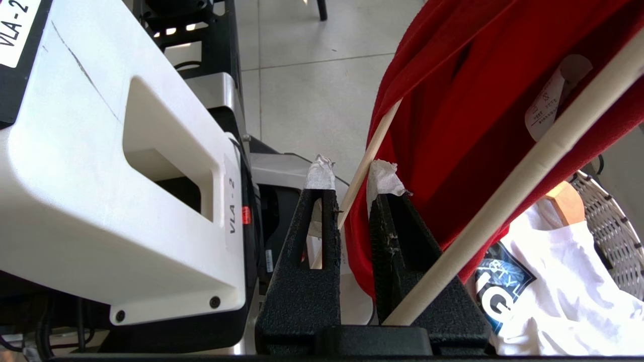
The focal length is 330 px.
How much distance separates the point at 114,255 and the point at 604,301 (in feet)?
1.89

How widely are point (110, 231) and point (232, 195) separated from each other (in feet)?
0.61

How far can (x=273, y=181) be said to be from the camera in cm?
66.8

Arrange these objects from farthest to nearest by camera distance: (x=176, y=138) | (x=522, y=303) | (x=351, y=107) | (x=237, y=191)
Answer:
(x=351, y=107)
(x=522, y=303)
(x=237, y=191)
(x=176, y=138)

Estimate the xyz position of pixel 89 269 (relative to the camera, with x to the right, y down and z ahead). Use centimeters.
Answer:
(-14.9, 5.5, 20.4)

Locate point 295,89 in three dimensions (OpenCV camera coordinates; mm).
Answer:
(-95, -306, 1082)

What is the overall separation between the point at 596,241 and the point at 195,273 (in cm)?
63.2

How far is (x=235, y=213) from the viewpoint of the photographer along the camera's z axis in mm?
345

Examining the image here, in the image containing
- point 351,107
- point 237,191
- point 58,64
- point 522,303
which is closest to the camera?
point 58,64

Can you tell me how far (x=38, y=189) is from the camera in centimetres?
12.4

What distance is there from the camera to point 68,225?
0.14m

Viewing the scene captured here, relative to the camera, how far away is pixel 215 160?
316 mm

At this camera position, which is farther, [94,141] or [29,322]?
[29,322]

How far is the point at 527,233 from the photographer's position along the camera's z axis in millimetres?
503

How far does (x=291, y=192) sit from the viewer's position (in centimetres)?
66.3

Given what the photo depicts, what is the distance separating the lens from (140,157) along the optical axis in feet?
1.06

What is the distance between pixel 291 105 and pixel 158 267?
2.927 ft

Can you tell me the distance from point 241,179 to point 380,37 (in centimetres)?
96.7

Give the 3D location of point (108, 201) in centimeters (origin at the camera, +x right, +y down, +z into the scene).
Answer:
(-10.6, 1.0, 15.9)

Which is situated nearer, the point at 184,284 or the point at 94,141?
the point at 94,141

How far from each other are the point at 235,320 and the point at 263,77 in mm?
945

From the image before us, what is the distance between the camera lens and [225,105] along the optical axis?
0.40m

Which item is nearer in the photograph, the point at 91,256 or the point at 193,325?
the point at 91,256
